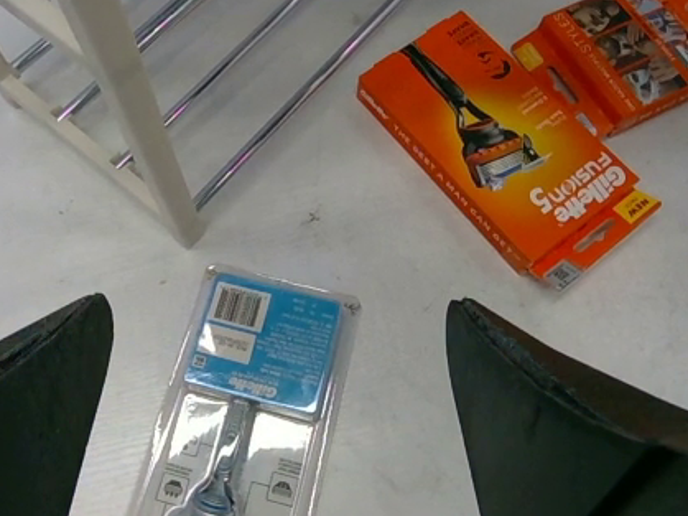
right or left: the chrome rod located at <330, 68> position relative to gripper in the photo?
right
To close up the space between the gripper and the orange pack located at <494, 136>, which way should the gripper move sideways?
right
